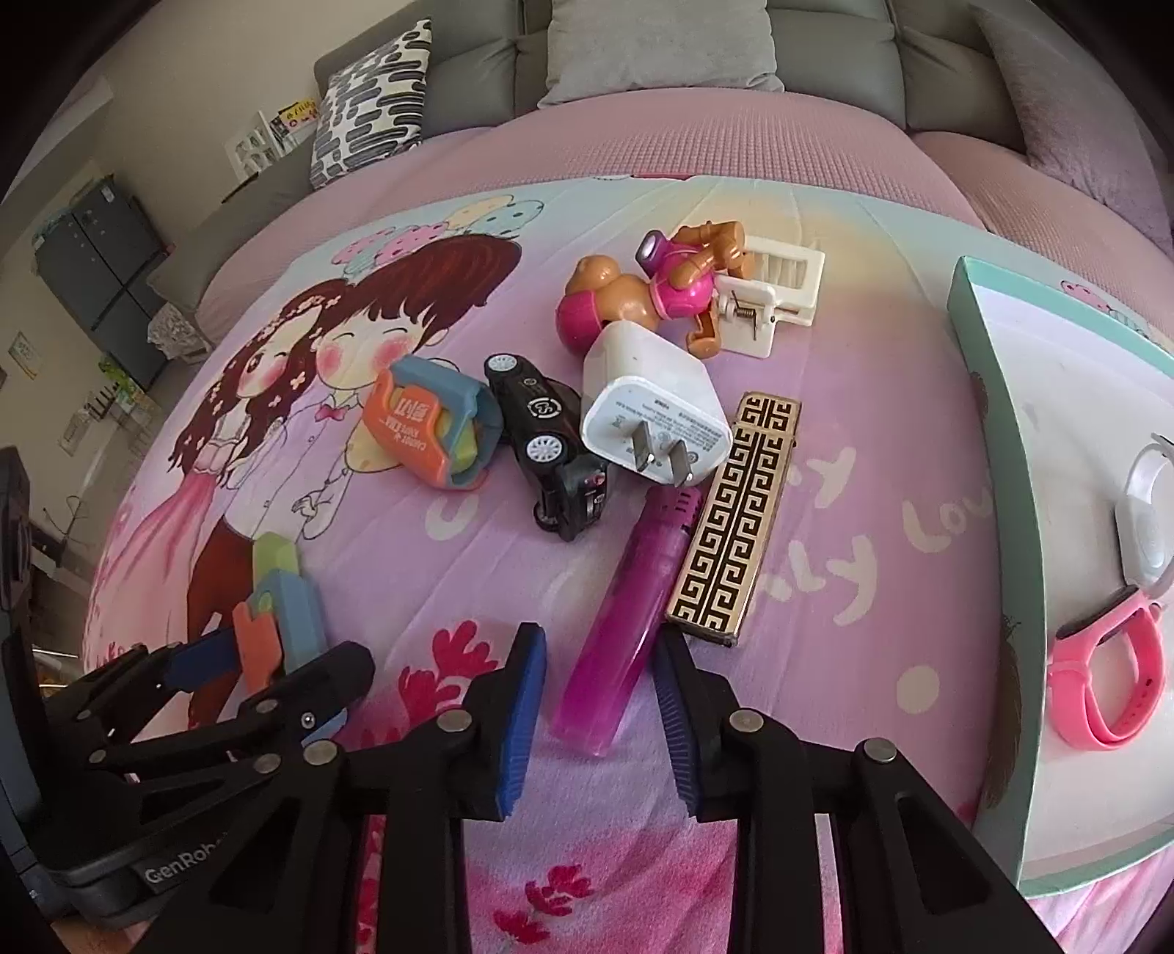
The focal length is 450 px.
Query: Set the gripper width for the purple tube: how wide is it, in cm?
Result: Roughly 1.6 cm.
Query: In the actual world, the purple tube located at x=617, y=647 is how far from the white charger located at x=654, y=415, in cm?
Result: Around 6.2 cm, point to point.
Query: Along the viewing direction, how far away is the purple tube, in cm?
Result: Close to 11.2 cm.
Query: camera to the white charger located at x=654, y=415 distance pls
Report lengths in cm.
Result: Estimated at 11.8 cm.
